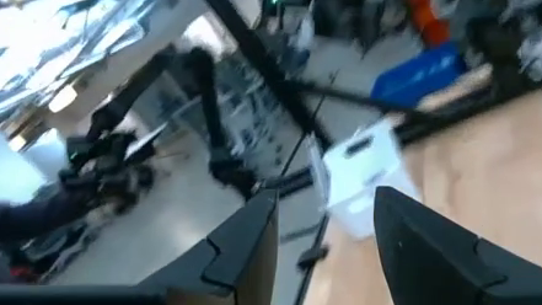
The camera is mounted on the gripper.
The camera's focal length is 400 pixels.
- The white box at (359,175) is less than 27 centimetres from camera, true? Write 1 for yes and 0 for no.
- 0
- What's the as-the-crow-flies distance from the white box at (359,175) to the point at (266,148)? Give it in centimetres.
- Around 346.5 centimetres.
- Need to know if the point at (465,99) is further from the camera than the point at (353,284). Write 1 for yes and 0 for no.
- 1
